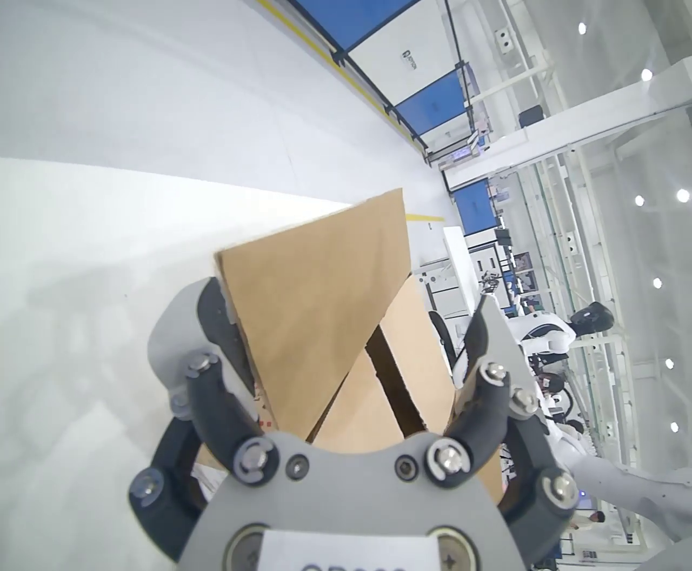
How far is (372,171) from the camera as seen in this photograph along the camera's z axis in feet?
8.611

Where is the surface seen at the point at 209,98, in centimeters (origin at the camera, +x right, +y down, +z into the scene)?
(-67.0, -87.3, 115.1)

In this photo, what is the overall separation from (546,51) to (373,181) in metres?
4.906

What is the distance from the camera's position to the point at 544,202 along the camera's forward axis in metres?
5.541

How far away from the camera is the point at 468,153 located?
5190mm

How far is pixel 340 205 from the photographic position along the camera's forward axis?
0.575m

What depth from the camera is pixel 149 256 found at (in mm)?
244

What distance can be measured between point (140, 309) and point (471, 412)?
0.908ft

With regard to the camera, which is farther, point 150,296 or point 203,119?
point 203,119

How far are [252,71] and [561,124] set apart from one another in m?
5.046

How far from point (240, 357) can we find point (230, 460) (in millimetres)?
40

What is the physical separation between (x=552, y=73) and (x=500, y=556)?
688.1 cm

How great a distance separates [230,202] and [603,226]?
24.102 feet

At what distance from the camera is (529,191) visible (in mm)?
5645

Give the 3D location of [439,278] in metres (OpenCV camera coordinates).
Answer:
(1.053, -0.083, 3.130)

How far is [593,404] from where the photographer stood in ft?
17.070

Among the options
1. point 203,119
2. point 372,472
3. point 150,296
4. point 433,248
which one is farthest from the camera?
point 433,248

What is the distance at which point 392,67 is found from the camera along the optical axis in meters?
2.783

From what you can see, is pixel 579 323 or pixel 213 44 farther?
pixel 579 323

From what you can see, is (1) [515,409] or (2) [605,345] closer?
(1) [515,409]

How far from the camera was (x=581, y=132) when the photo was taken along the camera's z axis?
12.712ft

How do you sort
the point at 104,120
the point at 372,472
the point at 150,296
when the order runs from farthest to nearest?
the point at 104,120, the point at 150,296, the point at 372,472

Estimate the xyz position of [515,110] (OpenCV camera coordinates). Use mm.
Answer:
(3136, -3401, 4772)
